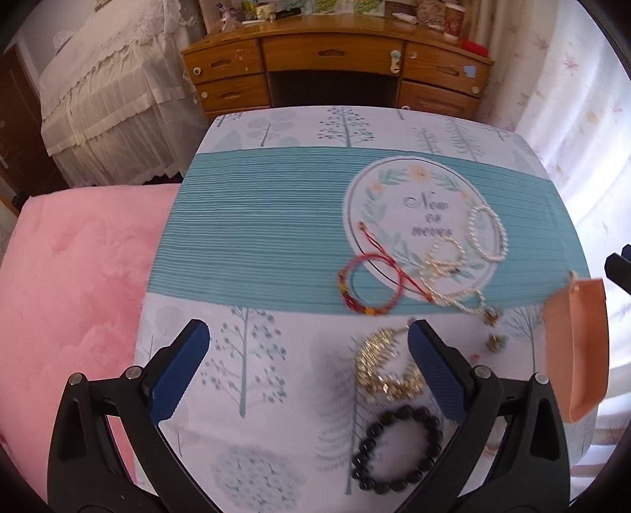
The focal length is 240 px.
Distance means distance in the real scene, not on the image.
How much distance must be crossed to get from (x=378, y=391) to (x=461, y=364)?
142mm

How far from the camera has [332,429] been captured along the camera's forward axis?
0.556 ft

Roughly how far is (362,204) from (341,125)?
164mm

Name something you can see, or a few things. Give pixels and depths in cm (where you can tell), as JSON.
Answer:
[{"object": "pink blanket", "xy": [71, 284]}, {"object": "pearl ring bracelet", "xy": [487, 233]}, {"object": "tree-print tablecloth", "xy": [276, 221], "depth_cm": 27.3}, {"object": "gold leaf necklace", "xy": [385, 367]}, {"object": "black bead bracelet", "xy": [396, 448]}, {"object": "red cord bracelet", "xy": [369, 286]}]

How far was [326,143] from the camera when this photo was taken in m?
0.332

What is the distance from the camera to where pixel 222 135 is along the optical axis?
0.368m

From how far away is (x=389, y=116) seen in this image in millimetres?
361

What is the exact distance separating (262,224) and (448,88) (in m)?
0.889

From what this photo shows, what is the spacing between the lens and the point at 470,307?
20.7 centimetres

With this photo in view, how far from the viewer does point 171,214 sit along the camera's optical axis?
0.295 meters

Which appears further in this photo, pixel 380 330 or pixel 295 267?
pixel 295 267

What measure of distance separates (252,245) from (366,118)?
0.937ft

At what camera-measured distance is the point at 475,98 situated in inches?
25.04

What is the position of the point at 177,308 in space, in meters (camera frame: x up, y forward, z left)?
(-0.066, 0.233, 0.145)

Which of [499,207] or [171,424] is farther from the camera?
[499,207]

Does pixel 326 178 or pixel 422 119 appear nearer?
pixel 326 178

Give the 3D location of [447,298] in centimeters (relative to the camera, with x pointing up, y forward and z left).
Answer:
(-5.0, 21.4, -14.0)

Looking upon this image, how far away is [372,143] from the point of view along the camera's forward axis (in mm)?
326
